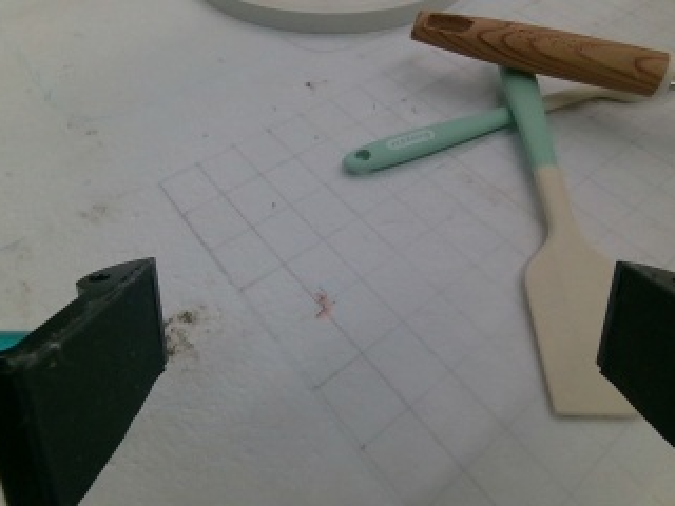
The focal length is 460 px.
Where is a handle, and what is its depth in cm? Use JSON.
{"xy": [530, 47], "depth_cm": 21.8}
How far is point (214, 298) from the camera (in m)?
0.171
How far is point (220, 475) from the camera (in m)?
0.136
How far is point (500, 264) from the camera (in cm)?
18.1
